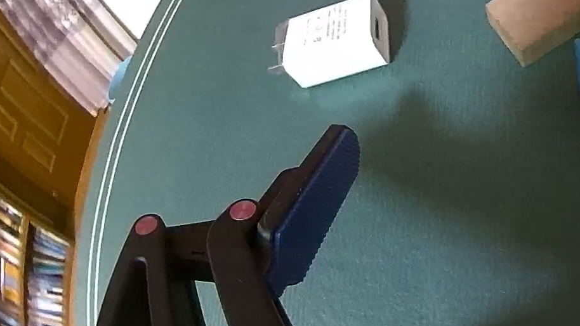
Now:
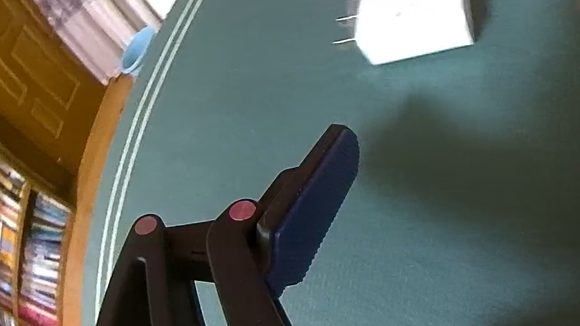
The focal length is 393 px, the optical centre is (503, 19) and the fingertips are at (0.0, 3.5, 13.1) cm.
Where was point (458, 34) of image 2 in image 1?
[373, 55]
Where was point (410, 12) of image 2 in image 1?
[328, 37]
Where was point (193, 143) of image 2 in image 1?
[160, 168]
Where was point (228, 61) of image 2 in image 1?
[187, 89]
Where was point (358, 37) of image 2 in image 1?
[285, 63]
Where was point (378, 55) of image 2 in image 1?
[305, 79]
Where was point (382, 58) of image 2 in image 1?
[310, 81]
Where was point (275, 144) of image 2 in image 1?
[228, 166]
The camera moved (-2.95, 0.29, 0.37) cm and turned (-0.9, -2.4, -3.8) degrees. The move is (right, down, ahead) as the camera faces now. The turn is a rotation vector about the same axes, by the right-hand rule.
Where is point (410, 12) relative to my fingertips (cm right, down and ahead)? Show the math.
Match in image 1: (328, 37)
Lens distortion: too large to triangulate
Estimated depth ~ 14.8 cm
Right of the camera = (x - centre x) * depth / focal length = (410 - 503) * 14.8 / 393 = -3.5 cm
Down from the camera = (y - centre y) * depth / focal length = (12 - 19) * 14.8 / 393 = -0.3 cm
Offset = (right, down, depth) - fingertips = (-3.5, -0.3, 14.8) - (0.0, 3.5, 13.1) = (-3.5, -3.8, 1.7) cm
Is that point where the fingertips would close? no
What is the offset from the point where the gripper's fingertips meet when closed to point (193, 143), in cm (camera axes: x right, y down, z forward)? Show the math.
Match in image 1: (160, 168)
Lens distortion: too large to triangulate
Estimated depth ~ 15.0 cm
Right of the camera ~ -16.2 cm
Down from the camera ~ 6.5 cm
Offset = (right, down, depth) - fingertips = (-16.2, 6.5, 15.0) - (0.0, 3.5, 13.1) = (-16.2, 3.0, 1.9) cm
Is that point where the fingertips would close? no
